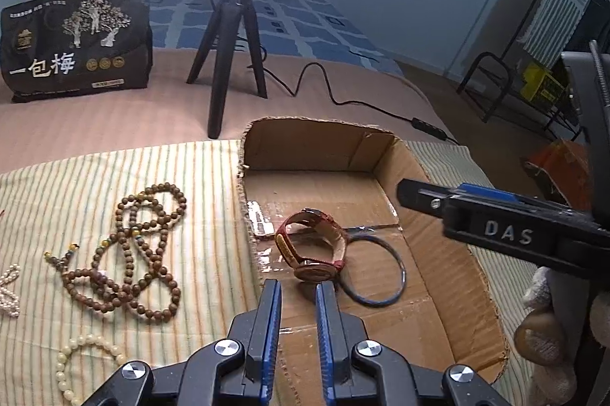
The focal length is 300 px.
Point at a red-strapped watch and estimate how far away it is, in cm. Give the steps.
Location: (311, 270)
Edge pixels: (294, 214), (336, 277)
Size in pixels = sqrt((336 - 294)**2 + (277 - 214)**2) = 76 px
Physical size ~ 6.1 cm
Distance from the camera = focal length * physical size / size in pixels = 300 * 6.1 / 76 = 24.1 cm
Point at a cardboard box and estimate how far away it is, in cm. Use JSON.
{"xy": [341, 169], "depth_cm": 32.6}
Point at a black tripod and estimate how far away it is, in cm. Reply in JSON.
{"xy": [235, 5], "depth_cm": 26.2}
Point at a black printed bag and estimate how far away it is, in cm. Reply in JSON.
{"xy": [79, 43], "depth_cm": 26.6}
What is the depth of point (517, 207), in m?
0.103
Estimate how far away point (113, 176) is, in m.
0.251
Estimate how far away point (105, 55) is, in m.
0.289
